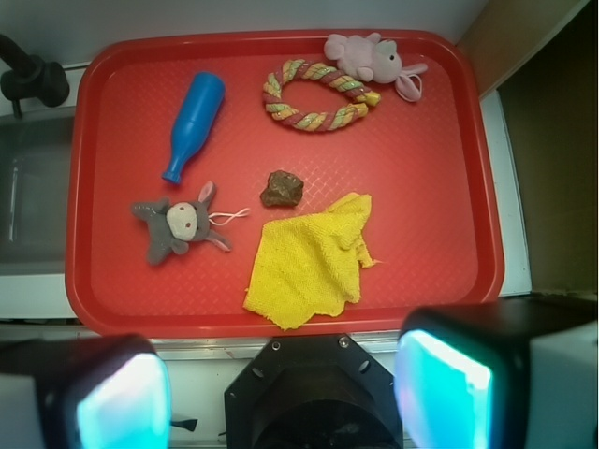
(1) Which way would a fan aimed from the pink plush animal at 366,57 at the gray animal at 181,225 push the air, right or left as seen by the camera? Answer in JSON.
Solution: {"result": "left"}
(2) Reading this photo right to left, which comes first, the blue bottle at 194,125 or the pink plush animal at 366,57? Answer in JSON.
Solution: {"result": "the pink plush animal"}
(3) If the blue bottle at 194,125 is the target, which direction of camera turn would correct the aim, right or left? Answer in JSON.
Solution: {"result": "left"}
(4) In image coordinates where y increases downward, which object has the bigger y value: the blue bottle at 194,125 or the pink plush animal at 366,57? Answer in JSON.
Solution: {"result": "the blue bottle"}
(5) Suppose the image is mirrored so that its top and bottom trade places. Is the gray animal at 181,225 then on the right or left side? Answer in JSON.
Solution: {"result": "left"}
